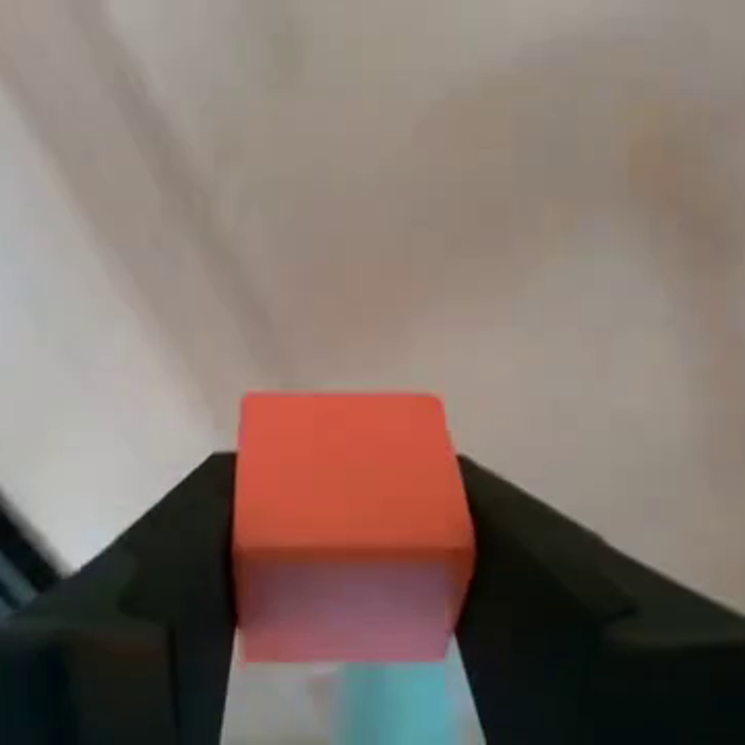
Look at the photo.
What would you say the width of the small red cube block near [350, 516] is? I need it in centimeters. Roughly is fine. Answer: 3
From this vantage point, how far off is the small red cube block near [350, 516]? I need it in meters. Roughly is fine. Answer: 0.08
